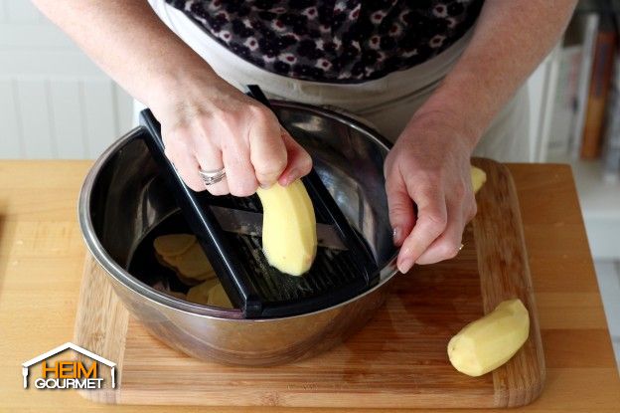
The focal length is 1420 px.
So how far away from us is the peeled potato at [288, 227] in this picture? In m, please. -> 1.2 m.
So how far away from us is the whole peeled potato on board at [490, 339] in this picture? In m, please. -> 1.3 m.
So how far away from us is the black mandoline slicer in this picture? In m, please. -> 1.3 m.
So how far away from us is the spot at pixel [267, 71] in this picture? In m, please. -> 1.4 m.
